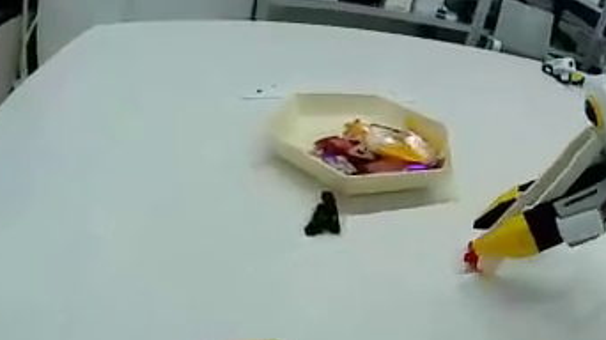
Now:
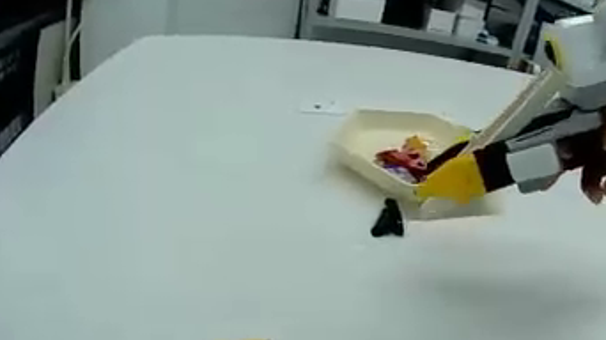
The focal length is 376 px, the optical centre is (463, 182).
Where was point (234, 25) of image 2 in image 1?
[190, 8]
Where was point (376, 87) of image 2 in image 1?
[323, 68]
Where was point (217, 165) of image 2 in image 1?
[150, 163]
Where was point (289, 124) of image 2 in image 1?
[228, 112]
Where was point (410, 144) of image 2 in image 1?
[351, 129]
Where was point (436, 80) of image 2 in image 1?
[388, 58]
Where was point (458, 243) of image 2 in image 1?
[400, 239]
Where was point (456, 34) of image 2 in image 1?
[414, 10]
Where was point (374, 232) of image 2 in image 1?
[308, 231]
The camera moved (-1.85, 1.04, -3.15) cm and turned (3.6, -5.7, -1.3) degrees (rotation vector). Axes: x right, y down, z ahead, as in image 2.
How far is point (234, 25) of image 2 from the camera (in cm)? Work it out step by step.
Match in image 1: (190, 8)
Lens distortion: too large to triangulate
Depth: about 206.5 cm
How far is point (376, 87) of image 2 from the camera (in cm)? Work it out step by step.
Match in image 1: (323, 68)
Lens distortion: too large to triangulate
Depth: about 71.3 cm
